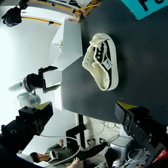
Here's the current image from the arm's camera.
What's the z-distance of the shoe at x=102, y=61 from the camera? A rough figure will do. about 30 cm
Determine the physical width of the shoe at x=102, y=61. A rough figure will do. about 14 cm
